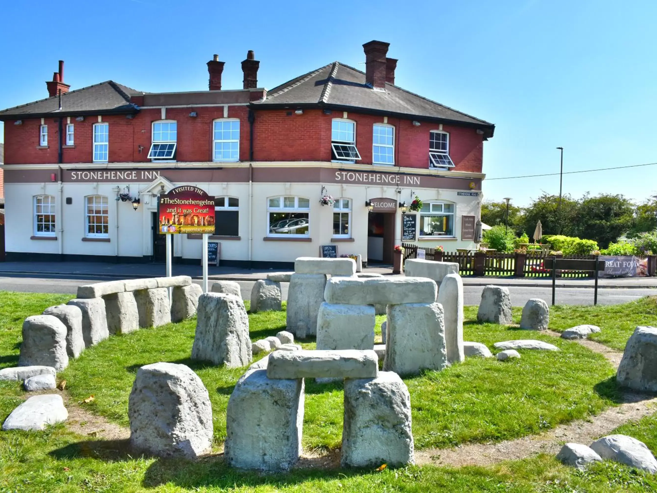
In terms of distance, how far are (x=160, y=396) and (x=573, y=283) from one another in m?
17.7

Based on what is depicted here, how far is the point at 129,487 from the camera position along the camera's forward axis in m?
4.04

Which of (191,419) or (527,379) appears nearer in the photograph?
(191,419)

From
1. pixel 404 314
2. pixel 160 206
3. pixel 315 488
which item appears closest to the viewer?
pixel 315 488

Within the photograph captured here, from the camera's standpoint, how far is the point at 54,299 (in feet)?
38.9

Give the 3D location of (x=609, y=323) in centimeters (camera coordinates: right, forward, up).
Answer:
(539, 1034, -148)

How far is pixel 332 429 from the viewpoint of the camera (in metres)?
5.24

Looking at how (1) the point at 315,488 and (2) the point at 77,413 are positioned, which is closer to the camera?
(1) the point at 315,488

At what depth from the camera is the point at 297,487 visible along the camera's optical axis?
405 cm

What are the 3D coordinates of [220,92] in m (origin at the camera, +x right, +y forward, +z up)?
(-4.42, 22.13, 6.33)

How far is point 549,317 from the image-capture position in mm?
11356

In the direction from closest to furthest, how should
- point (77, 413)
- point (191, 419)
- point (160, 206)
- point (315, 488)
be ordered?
point (315, 488) < point (191, 419) < point (77, 413) < point (160, 206)

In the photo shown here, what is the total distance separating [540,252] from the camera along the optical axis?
22275 millimetres

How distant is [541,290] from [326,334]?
40.3ft

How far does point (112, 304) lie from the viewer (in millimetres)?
9003

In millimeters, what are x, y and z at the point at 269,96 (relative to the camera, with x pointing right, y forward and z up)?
(-2441, 22236, 6196)

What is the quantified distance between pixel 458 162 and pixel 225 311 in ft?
62.2

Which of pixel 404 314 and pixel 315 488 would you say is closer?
pixel 315 488

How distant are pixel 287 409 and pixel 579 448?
249 centimetres

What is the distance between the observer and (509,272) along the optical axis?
20.8 meters

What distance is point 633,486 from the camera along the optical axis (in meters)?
4.15

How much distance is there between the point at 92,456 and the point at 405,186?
19.6 meters

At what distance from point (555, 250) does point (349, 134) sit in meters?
15.9
